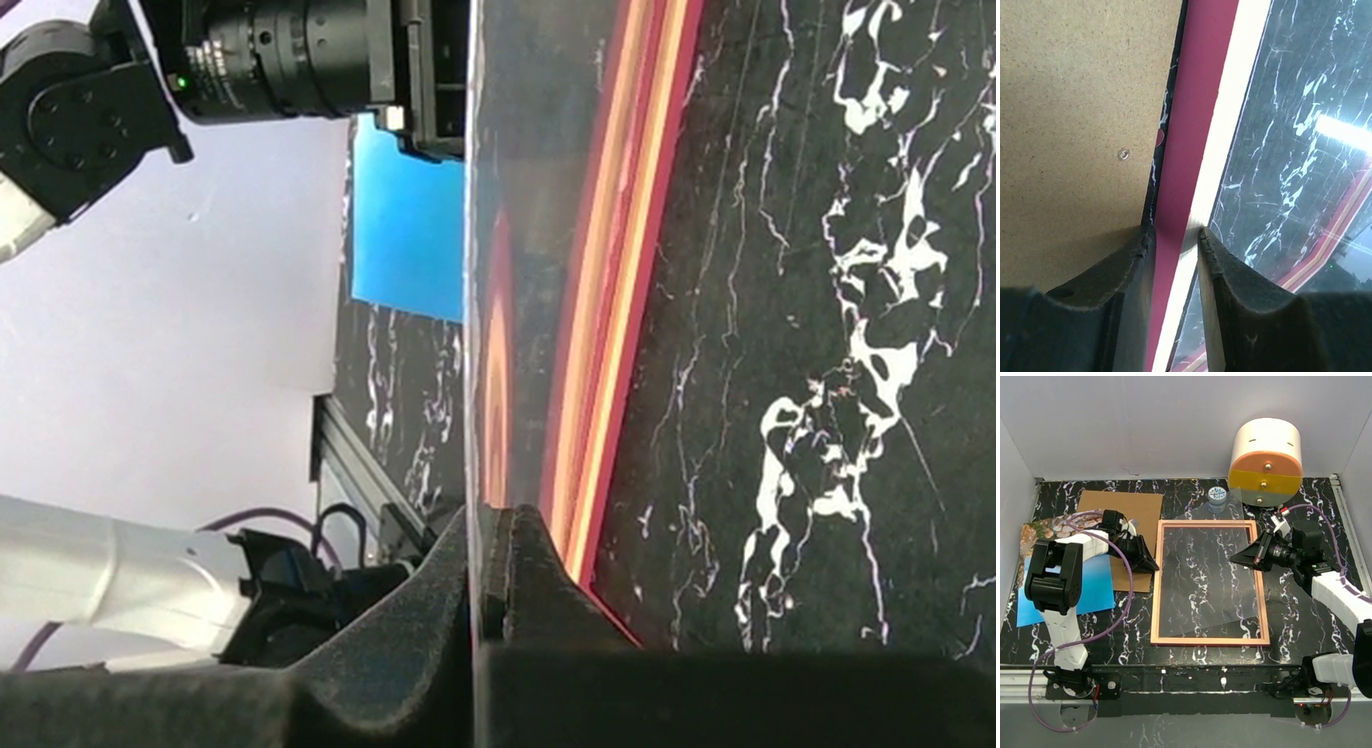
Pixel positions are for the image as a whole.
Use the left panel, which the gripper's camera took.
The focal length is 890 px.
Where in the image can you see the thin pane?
[532,123]

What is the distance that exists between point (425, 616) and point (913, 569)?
0.224m

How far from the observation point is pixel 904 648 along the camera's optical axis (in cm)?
26.9

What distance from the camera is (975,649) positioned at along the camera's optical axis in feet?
0.810

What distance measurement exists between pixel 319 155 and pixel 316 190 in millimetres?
31

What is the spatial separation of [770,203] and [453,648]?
0.899ft

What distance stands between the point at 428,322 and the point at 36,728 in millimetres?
604

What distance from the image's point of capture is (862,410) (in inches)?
11.19

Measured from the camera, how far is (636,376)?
400 millimetres

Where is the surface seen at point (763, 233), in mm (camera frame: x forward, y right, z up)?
(324, 98, 51)

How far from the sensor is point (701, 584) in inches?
14.17

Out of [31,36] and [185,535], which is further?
[185,535]

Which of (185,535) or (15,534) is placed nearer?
(15,534)

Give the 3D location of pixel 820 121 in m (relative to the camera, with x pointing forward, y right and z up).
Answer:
(0.299, 0.110, 0.085)

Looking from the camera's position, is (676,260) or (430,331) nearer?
(676,260)

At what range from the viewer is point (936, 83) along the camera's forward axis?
25.8 cm

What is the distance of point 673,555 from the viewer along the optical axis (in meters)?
0.377

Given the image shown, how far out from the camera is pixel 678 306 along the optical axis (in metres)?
0.372
